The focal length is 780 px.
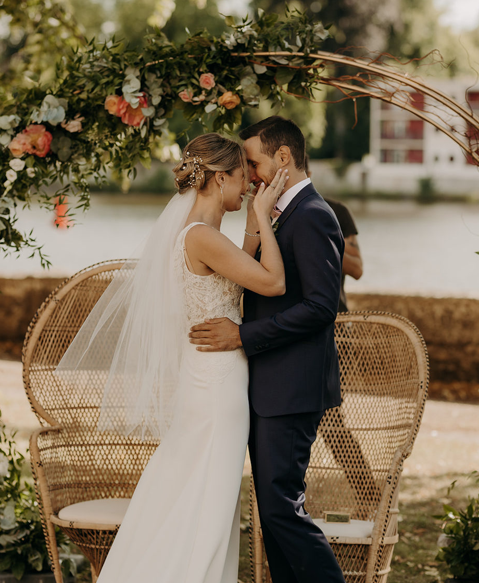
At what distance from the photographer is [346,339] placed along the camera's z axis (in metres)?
3.79

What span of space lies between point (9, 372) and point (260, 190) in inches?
255

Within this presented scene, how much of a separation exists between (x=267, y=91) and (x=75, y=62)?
90 cm

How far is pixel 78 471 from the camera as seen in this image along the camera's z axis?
3.71 meters

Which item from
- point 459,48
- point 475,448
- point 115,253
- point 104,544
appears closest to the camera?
point 104,544

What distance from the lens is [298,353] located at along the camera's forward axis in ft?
9.36

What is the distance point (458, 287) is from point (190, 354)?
81.3ft

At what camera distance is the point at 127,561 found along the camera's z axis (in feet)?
9.63

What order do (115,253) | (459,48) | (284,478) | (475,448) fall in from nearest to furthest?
(284,478) → (475,448) → (115,253) → (459,48)

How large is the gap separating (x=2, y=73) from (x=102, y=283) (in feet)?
12.7

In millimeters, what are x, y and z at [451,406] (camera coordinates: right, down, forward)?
(2099, 1141, 7695)

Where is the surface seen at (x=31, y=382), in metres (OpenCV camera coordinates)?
(-0.97, 0.43, 3.62)

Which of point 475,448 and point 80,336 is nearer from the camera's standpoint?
point 80,336

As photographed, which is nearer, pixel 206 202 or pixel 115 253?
pixel 206 202

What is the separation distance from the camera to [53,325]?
3.72 metres

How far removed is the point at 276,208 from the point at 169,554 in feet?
4.48

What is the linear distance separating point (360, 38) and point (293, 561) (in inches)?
1457

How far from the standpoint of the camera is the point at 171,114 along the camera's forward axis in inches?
145

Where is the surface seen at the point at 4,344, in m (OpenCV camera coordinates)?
(-2.79, 0.62, 9.21)

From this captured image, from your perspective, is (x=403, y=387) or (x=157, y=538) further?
(x=403, y=387)

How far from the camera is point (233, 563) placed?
2981 millimetres

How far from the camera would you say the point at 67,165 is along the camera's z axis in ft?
12.4

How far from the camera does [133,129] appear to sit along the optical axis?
3766 millimetres
